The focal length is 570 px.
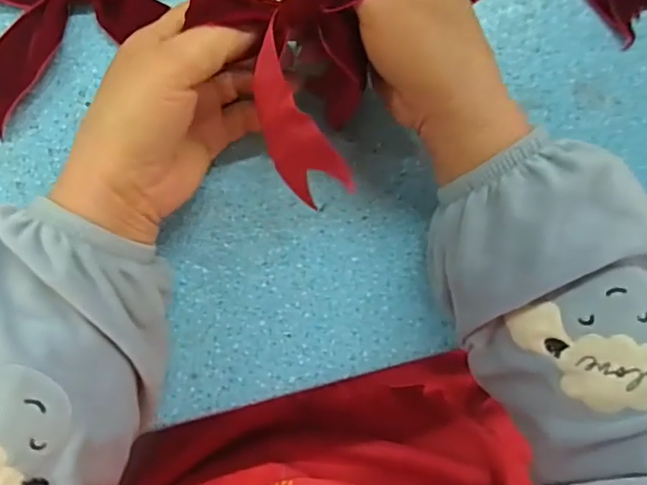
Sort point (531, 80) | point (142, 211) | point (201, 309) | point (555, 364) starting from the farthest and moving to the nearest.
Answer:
point (531, 80)
point (201, 309)
point (555, 364)
point (142, 211)

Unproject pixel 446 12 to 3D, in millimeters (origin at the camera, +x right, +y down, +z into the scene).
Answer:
(52, -100, 248)

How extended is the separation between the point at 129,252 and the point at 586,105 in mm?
283

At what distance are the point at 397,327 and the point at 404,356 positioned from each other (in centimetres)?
1.6

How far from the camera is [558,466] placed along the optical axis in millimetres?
295

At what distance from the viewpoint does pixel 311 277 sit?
0.32 meters

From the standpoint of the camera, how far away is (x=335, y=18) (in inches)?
10.10

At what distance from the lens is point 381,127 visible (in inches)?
13.23

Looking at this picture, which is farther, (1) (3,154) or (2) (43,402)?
(1) (3,154)

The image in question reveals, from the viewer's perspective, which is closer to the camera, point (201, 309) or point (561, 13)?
point (201, 309)

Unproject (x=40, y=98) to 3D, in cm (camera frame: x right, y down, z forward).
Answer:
(-15.9, -8.1, 29.9)

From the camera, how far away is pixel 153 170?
24.5 centimetres

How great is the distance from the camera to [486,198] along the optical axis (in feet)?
0.89

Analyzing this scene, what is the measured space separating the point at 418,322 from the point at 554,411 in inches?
3.03

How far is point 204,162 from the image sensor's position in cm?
29.0

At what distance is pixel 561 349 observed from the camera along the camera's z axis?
10.92 inches

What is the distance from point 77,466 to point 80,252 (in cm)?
8.9

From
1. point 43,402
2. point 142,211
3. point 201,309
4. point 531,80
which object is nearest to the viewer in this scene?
point 43,402

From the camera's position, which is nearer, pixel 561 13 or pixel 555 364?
pixel 555 364

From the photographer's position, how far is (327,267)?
0.32 meters

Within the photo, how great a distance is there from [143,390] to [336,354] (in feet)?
0.35

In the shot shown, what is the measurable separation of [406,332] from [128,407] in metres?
0.15

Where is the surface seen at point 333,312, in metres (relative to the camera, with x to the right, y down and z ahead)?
(0.004, 0.038, 0.320)
